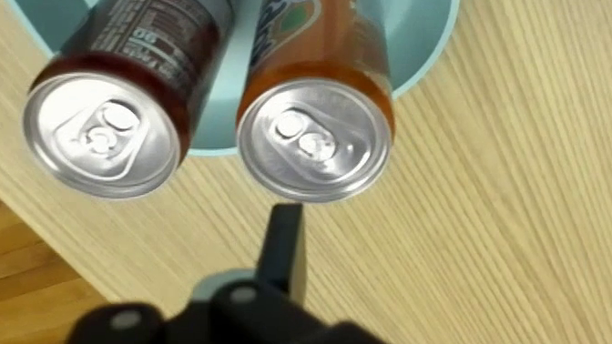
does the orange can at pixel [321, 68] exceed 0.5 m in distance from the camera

Nope.

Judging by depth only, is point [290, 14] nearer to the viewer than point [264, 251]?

Nope.

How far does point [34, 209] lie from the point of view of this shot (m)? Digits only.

0.396

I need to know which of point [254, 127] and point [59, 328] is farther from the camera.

point [59, 328]

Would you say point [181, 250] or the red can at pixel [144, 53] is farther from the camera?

point [181, 250]

